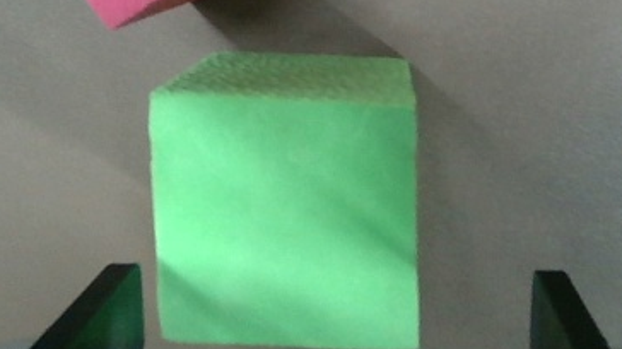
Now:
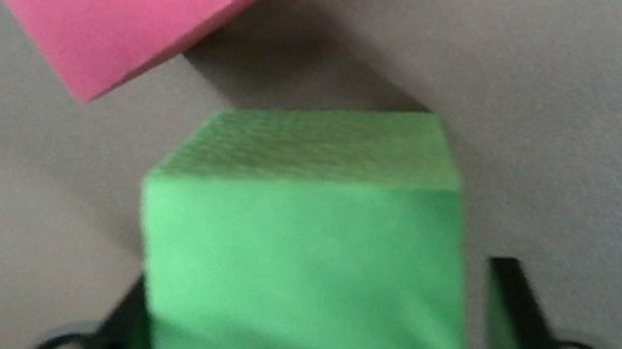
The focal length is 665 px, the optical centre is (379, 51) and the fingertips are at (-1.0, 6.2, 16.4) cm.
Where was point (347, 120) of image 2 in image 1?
[328, 61]
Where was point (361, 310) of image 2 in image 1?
[330, 206]
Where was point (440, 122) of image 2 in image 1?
[409, 65]
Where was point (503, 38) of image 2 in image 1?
out of view
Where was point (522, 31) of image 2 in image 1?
out of view
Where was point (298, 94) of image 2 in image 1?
[292, 42]
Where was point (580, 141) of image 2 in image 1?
[543, 84]
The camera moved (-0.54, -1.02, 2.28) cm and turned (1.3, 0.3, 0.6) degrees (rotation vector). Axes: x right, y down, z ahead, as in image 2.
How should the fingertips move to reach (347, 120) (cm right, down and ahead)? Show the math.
In image 1: (328, 61)
Lens distortion: small
Corrected for the turn = (328, 61) rotated by (-1.3, -0.3, -0.6) degrees = (325, 77)
Parallax in y = 77 - 120 = -43 px
Pixels from centre = 77 - 51 = 26 px
Depth = (focal length * move down - pixels from centre * move ahead) / parallax = (665 * (-1.02) - 26 * 2.28) / (-43) = (-678.3 - 59.28) / (-43) = -737.58 / (-43) = 17.2 cm
Right of the camera = (x - centre x) * depth / focal length = (347 - 379) * 17.2 / 665 = -0.8 cm
Down from the camera = (y - centre y) * depth / focal length = (120 - 51) * 17.2 / 665 = 1.8 cm
From the fingertips = (right, down, depth) - fingertips = (-0.8, 1.8, 17.2) - (-1.0, 6.2, 16.4) = (0.2, -4.4, 0.8) cm
Would closing now pinch that exact spot? no
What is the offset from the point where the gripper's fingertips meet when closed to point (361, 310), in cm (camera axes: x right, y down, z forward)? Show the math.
In image 1: (330, 206)
Lens distortion: small
Corrected for the turn = (330, 206) rotated by (-1.3, -0.3, -0.6) degrees = (328, 223)
Parallax in y = 223 - 310 = -87 px
Pixels from centre = 223 - 51 = 172 px
Depth = (focal length * move down - pixels from centre * move ahead) / parallax = (665 * (-1.02) - 172 * 2.28) / (-87) = (-678.3 - 392.16) / (-87) = -1070.46 / (-87) = 12.3 cm
Right of the camera = (x - centre x) * depth / focal length = (361 - 379) * 12.3 / 665 = -0.3 cm
Down from the camera = (y - centre y) * depth / focal length = (310 - 51) * 12.3 / 665 = 4.8 cm
From the fingertips = (right, down, depth) - fingertips = (-0.3, 4.8, 12.3) - (-1.0, 6.2, 16.4) = (0.7, -1.4, -4.1) cm
Would closing now pinch that exact spot? maybe
